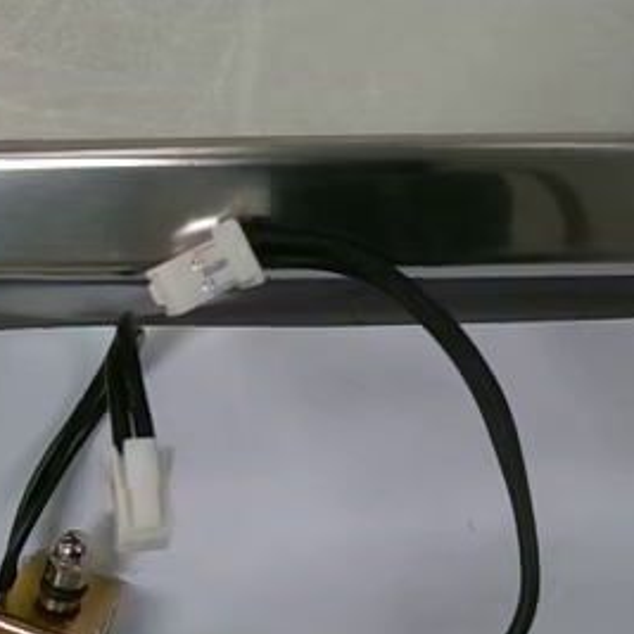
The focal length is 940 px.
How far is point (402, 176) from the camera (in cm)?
8.5
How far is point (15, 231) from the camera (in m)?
0.085
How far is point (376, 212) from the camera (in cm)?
8.6
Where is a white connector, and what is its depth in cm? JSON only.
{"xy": [207, 262], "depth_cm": 8.6}
